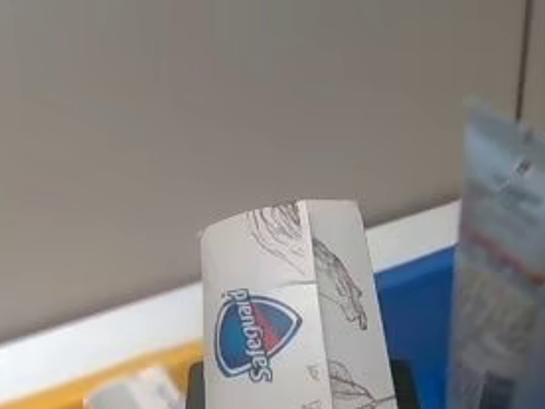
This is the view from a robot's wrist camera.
Estimate how far from the lens the spot at column 275, row 20 is. Roughly is fine. Use a full sentence.
Answer:
The spot at column 275, row 20 appears at a camera distance of 477 mm.
For this image, is the camera closer to the spot at column 305, row 374 or not, when compared with the spot at column 372, row 216? (yes/no)
Answer:
Yes
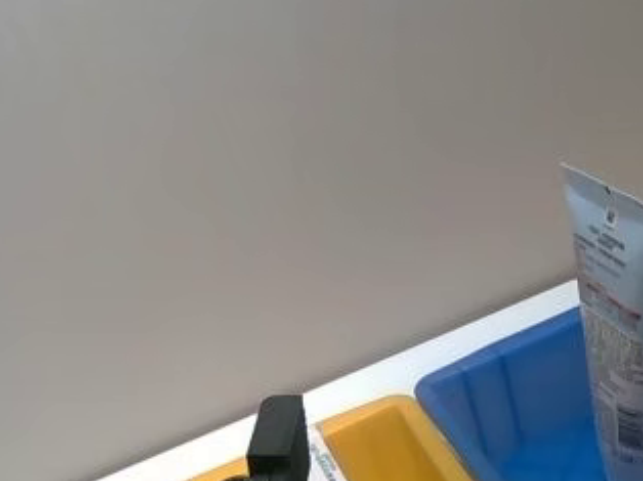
Estimate how far from the lens the spot at column 340, row 5 is. Roughly is fine. Use a full sentence.
Answer:
The spot at column 340, row 5 appears at a camera distance of 470 mm.
For this image, is the camera closer to the spot at column 621, row 179 or not, when compared with the spot at column 572, row 418? (yes/no)
Answer:
No
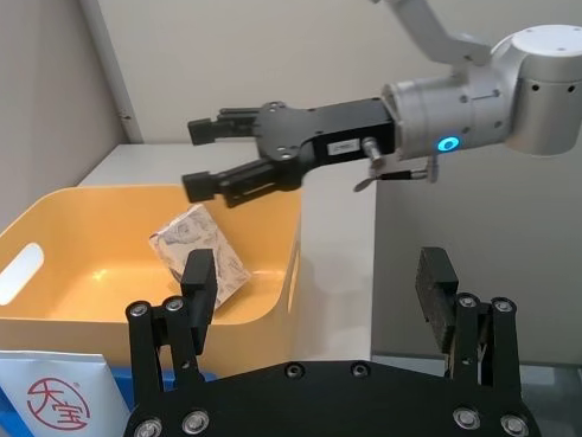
Estimate how far from the lens the spot at column 181, row 255 is. Roughly is fine. Use a full sentence.
Answer:
The spot at column 181, row 255 appears at a camera distance of 457 mm.
For this image, is the camera closer to the spot at column 387, row 149 or not, when compared with the spot at column 465, row 418? (yes/no)
Answer:
No
